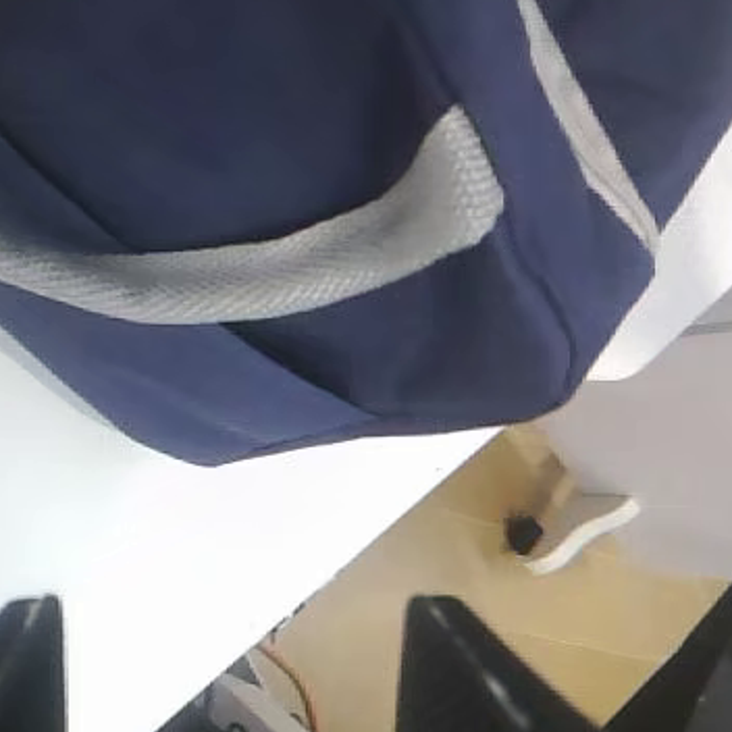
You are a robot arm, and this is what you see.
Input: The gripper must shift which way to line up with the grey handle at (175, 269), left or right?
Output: left
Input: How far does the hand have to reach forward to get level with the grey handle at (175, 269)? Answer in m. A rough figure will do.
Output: about 0.09 metres
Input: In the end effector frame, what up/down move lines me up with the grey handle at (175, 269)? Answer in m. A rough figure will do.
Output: up: 0.03 metres
